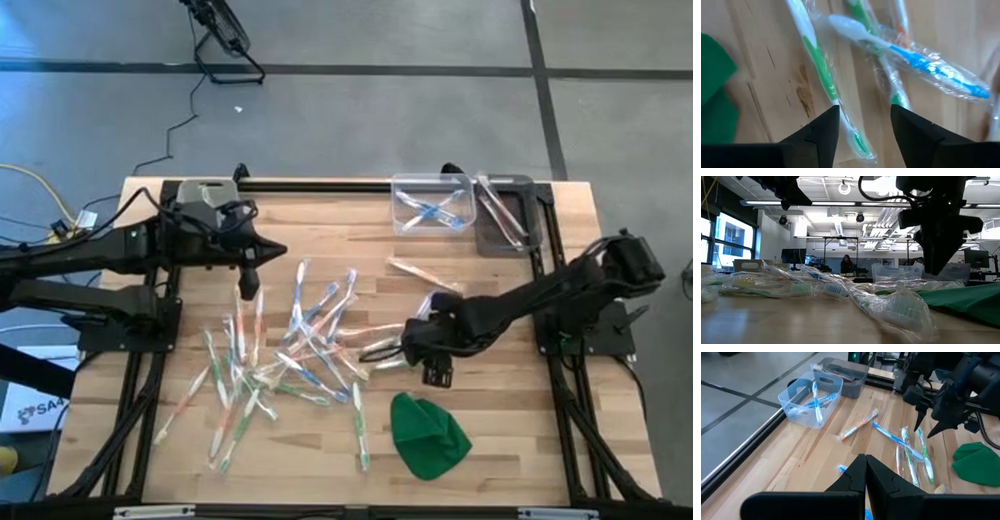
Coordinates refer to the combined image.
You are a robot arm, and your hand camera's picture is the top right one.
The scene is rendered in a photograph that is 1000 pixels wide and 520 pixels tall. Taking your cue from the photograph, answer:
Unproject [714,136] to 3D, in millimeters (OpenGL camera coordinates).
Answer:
(-119, -45, -127)

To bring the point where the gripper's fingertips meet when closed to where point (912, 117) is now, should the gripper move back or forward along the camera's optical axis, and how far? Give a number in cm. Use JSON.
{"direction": "back", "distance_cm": 2.8}

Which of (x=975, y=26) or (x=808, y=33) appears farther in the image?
(x=975, y=26)

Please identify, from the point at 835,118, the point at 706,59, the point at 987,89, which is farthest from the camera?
the point at 987,89

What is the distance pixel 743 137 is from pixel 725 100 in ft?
0.128

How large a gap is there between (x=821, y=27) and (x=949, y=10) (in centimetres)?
12.7

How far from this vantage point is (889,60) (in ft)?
0.475

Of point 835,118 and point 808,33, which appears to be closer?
point 835,118

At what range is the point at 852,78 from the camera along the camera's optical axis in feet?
0.480

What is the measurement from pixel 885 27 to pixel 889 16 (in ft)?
0.033

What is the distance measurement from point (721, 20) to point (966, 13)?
0.747 ft

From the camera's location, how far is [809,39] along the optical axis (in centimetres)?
12.8

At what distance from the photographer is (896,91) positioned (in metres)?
0.149

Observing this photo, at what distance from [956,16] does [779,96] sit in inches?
7.55

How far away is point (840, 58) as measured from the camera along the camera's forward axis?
0.466ft

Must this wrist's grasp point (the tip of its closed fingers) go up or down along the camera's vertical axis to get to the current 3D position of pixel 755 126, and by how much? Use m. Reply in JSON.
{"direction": "down", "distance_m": 0.022}

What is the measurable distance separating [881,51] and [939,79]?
0.066 m

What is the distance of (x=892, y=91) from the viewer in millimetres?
151

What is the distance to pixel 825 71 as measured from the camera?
13.6cm

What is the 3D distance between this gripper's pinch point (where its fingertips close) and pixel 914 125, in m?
0.042

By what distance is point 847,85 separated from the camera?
0.482 ft

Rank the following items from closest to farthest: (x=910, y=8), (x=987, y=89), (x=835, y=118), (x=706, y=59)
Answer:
(x=835, y=118) → (x=706, y=59) → (x=910, y=8) → (x=987, y=89)

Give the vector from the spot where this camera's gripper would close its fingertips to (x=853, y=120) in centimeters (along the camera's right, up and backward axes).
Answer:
(-1.0, -1.9, -4.4)

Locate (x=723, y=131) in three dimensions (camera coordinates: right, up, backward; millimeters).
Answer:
(-114, -42, -130)

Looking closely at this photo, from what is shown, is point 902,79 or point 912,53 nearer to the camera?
point 912,53

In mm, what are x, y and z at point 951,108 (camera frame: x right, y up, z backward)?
(110, -28, -166)

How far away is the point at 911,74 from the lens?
0.506ft
